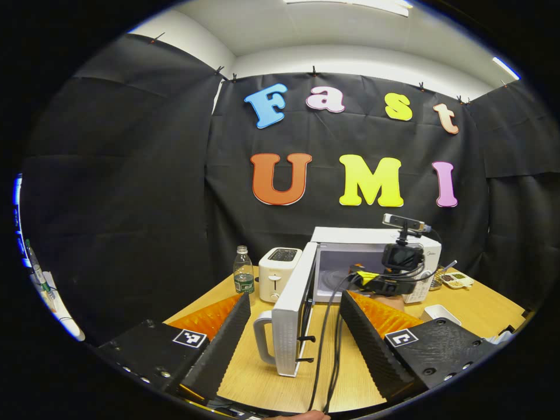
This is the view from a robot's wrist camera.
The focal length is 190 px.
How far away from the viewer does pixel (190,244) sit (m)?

I'd estimate 0.880 m.

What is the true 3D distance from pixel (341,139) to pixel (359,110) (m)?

Close to 0.241 m.

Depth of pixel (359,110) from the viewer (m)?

Maybe 0.811 m.

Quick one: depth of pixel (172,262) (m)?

Somewhere near 0.788 m.

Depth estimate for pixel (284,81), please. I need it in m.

That's 0.868 m.

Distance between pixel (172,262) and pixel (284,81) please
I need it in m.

1.287 m or so.

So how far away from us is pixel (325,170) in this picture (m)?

It's 0.869 m away.

